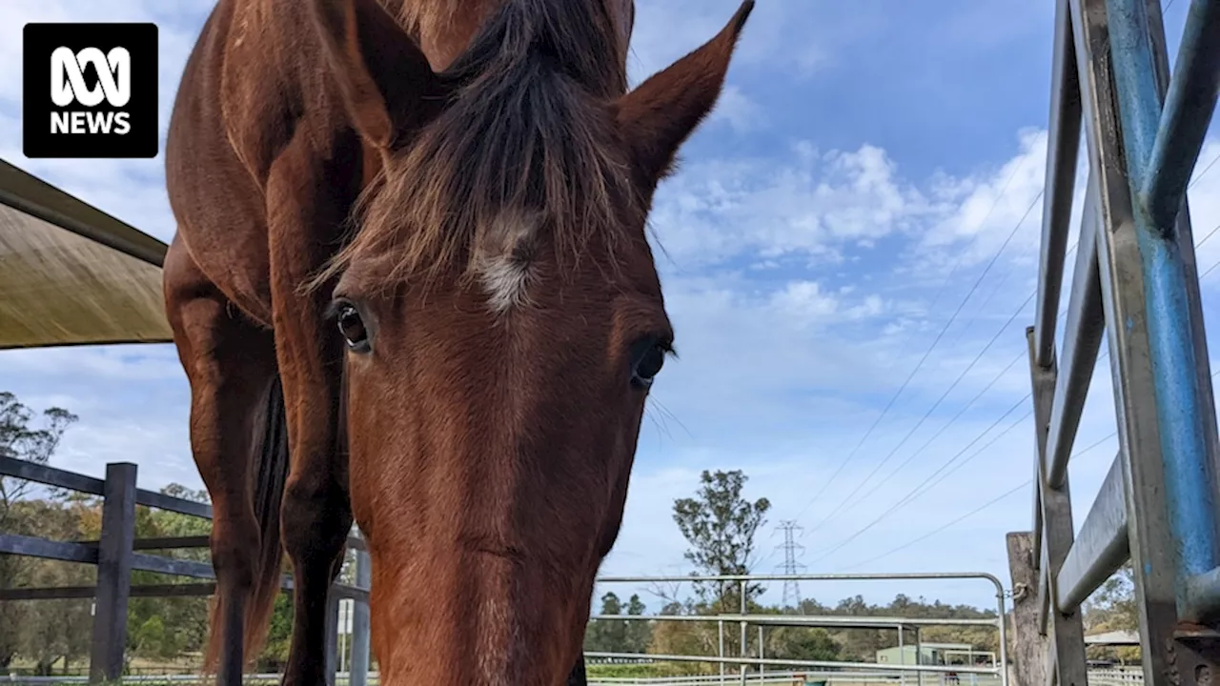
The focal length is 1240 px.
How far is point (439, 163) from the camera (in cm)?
191.7
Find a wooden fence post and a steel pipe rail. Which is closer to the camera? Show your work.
Wooden fence post: pixel (113, 573), depth ≈ 409.6 cm
Steel pipe rail: pixel (1096, 545), depth ≈ 180.5 cm
Comparison: 180.5 < 409.6
Closer: steel pipe rail
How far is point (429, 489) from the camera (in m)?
1.788
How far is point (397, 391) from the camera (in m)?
1.860
